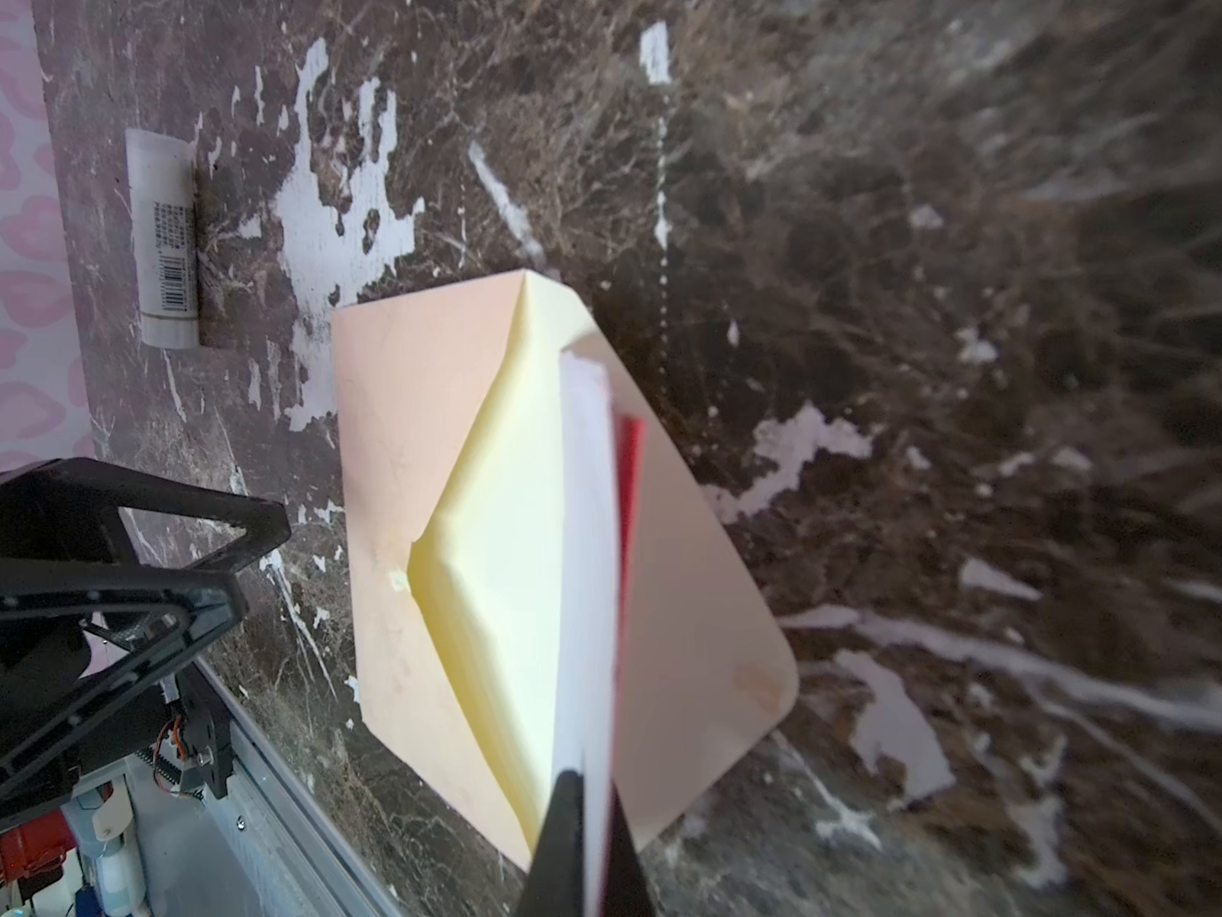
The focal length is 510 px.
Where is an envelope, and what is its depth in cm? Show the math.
Location: (450, 354)
Endpoints: (357, 305), (661, 828)
Size in pixels = sqrt((661 - 357)^2 + (828 - 305)^2) = 605 px
True size: about 17.9 cm
Distance = focal length * true size / size in pixels = 510 * 17.9 / 605 = 15.1 cm
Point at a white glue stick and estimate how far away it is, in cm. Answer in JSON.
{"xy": [160, 157], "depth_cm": 24.8}
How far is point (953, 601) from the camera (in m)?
0.086
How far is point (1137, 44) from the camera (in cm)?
6.6
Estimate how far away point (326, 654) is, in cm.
24.4
